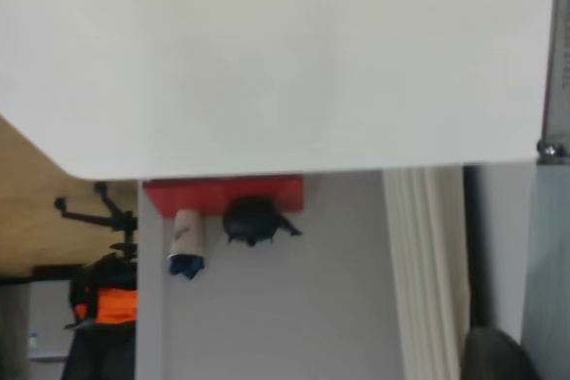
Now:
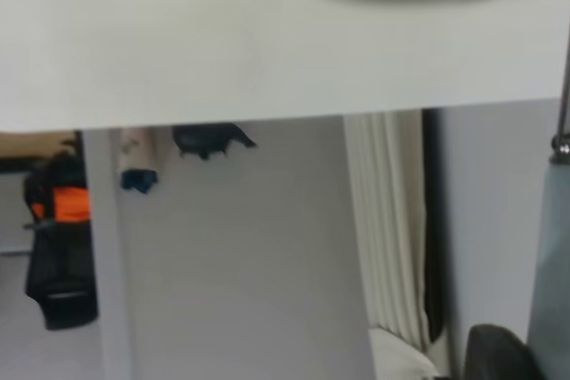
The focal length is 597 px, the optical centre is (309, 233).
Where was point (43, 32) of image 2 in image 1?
[146, 45]
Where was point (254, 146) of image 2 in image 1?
[300, 234]
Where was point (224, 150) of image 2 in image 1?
[271, 238]
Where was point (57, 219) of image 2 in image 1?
[98, 320]
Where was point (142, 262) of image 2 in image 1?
[183, 346]
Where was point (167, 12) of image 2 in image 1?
[255, 24]
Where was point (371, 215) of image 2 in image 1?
[414, 300]
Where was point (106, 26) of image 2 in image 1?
[200, 41]
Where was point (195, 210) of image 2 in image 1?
[238, 296]
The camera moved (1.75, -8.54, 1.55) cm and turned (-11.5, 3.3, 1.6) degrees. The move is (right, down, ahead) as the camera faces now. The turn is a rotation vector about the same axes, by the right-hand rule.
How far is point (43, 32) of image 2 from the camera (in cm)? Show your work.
Match in image 1: (146, 45)
Lens distortion: small
Corrected for the turn = (146, 45) rotated by (11.5, -3.3, -1.6) degrees = (84, -97)
Parallax in y = -97 - 32 = -129 px
Pixels from centre = -97 - 233 = -330 px
Depth = (focal length * move down - pixels from centre * move ahead) / parallax = (597 * (-8.54) - (-330) * 1.55) / (-129) = (-5098.38 - (-511.5)) / (-129) = -4586.88 / (-129) = 35.6 cm
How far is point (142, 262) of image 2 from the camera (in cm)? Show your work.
Match in image 1: (183, 346)
Lens distortion: small
Corrected for the turn = (183, 346) rotated by (11.5, -3.3, -1.6) degrees = (151, 229)
Parallax in y = 229 - 262 = -33 px
Pixels from centre = 229 - 233 = -4 px
Depth = (focal length * move down - pixels from centre * move ahead) / parallax = (597 * (-8.54) - (-4) * 1.55) / (-33) = (-5098.38 - (-6.2)) / (-33) = -5092.18 / (-33) = 154.3 cm
